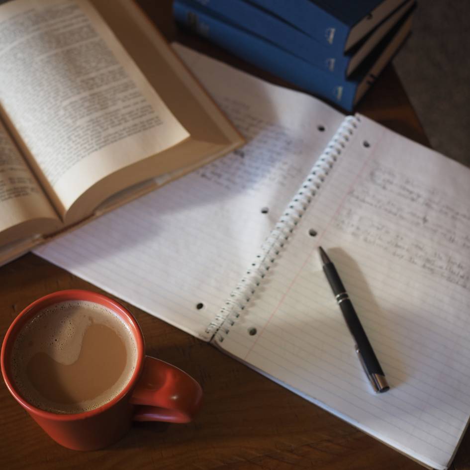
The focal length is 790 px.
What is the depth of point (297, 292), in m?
0.665
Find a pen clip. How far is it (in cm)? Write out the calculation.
Pixel: (373, 377)
Edges: (354, 346), (384, 391)
Span in the image = sqrt((384 - 354)**2 + (391 - 346)**2) = 54 px
True span ~ 4.2 cm
Depth = focal length * true span / span in the image = 790 * 4.2 / 54 = 61.4 cm
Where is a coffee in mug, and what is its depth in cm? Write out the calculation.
Pixel: (73, 357)
Edges: (12, 376), (134, 338)
Span in the image = sqrt((134 - 12)**2 + (376 - 338)**2) = 128 px
True span ~ 8.9 cm
Depth = focal length * true span / span in the image = 790 * 8.9 / 128 = 54.9 cm
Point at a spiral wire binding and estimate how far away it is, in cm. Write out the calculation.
Pixel: (281, 231)
Edges: (211, 338), (356, 116)
Span in the image = sqrt((356 - 211)**2 + (338 - 116)**2) = 265 px
True span ~ 23.3 cm
Depth = focal length * true span / span in the image = 790 * 23.3 / 265 = 69.5 cm
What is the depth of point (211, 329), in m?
0.646
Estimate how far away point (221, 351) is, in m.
0.644
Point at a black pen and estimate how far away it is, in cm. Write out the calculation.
Pixel: (355, 327)
Edges: (319, 246), (383, 392)
Span in the image = sqrt((383 - 319)**2 + (392 - 246)**2) = 159 px
True span ~ 12.9 cm
Depth = focal length * true span / span in the image = 790 * 12.9 / 159 = 64.1 cm
